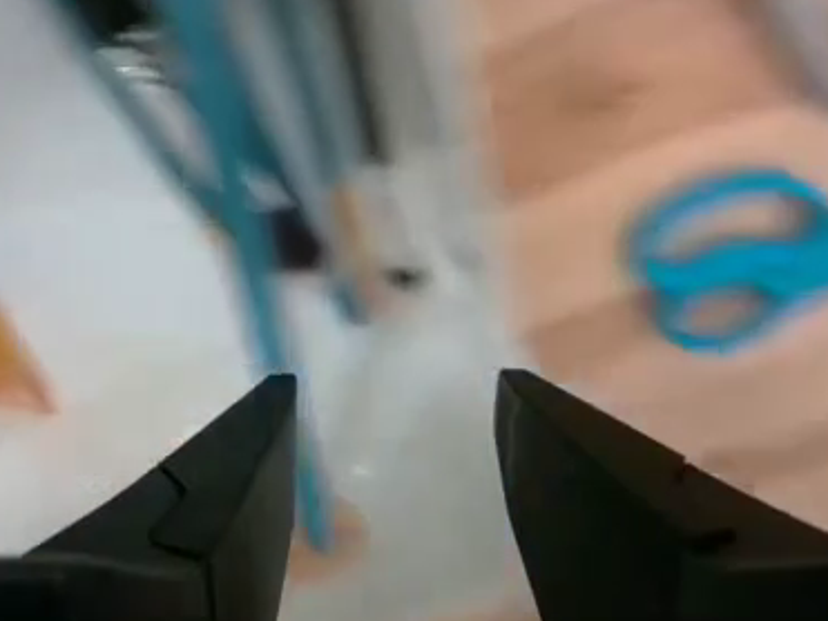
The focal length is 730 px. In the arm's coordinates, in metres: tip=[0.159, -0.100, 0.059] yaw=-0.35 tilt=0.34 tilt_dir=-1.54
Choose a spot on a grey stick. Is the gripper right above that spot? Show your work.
Grey stick: at (371, 77)
Going straight down, the gripper lands at: (335, 163)
Offset right in the picture ≈ 0.008 m
Offset up in the picture ≈ 0.020 m
Picture right, in the arm's axes = (cos(yaw), sin(yaw)) = (cos(-0.35), sin(-0.35)) = (0.939, -0.343)
Picture up, in the arm's axes = (-sin(yaw), cos(yaw)) = (0.343, 0.939)
Move = offset right × picture right + offset up × picture up = 0.008 × (0.939, -0.343) + 0.020 × (0.343, 0.939) = (0.014, 0.016) m
Goal = tip + move = (0.159, -0.100) + (0.014, 0.016) = (0.173, -0.084) m
Distance to move = √(0.014² + 0.016²) = 0.021 m
Lined up (within 0.02 m)? 0.021 ≥ 0.02, so no
